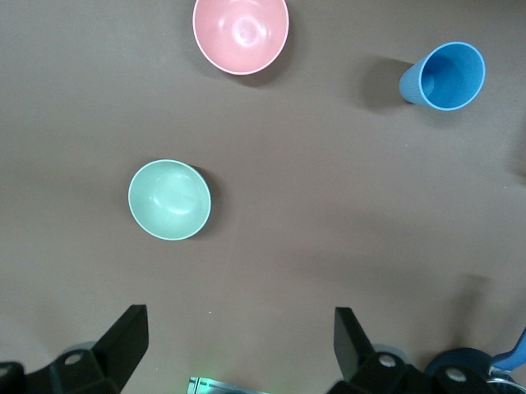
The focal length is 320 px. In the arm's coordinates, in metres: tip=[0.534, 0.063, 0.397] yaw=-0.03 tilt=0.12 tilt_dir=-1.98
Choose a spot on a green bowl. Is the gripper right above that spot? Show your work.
Green bowl: pixel (168, 194)
Spot straight below the gripper: (266, 180)
Error right in the image ~ -0.173 m
Error up in the image ~ -0.023 m
Image right, in the arm's axes = (cos(yaw), sin(yaw)) = (cos(-0.03), sin(-0.03)) = (1.000, -0.030)
Image up, in the arm's axes = (-sin(yaw), cos(yaw)) = (0.030, 1.000)
Move = error right * image right + error up * image up = -0.173 * (1.000, -0.030) + (-0.023) * (0.030, 1.000) = (-0.174, -0.018) m
New position = tip + move = (0.534, 0.063) + (-0.174, -0.018) = (0.360, 0.045) m
Length of the move = sqrt((-0.174)**2 + (-0.018)**2) = 0.175 m
Lined up (within 0.02 m)? 0.175 >= 0.02, so no
